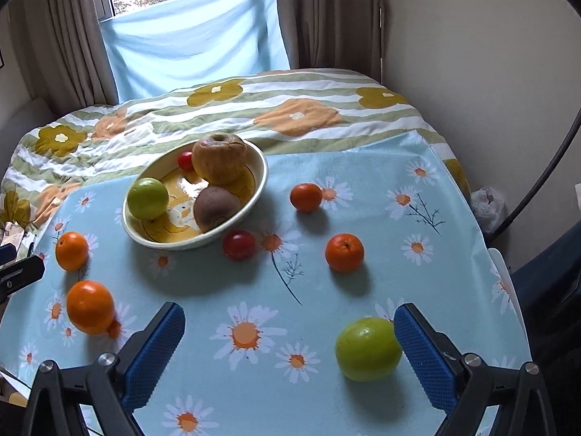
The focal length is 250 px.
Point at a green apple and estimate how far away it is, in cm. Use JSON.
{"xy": [369, 351], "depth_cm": 15.2}
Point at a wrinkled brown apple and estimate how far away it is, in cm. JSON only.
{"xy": [219, 154], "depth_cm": 27.2}
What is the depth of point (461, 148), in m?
0.74
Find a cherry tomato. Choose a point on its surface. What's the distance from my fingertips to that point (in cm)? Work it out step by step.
Where the fingertips would meet: pixel (289, 304), depth ≈ 12.9 cm
Cherry tomato: pixel (240, 242), depth ≈ 24.5 cm
Forward = object depth − fingertip depth = 24.5 − 12.9 = 11.6 cm
Right of the fingertips ≈ -4.7 cm
Down from the fingertips ≈ -3.0 cm
Total distance = √(forward² + right² + down²) = √(11.6² + (-4.7)² + (-3.0)²) = 12.9 cm
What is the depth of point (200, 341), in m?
0.21
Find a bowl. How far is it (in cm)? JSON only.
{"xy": [158, 169], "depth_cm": 33.3}
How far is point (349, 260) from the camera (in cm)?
22.4
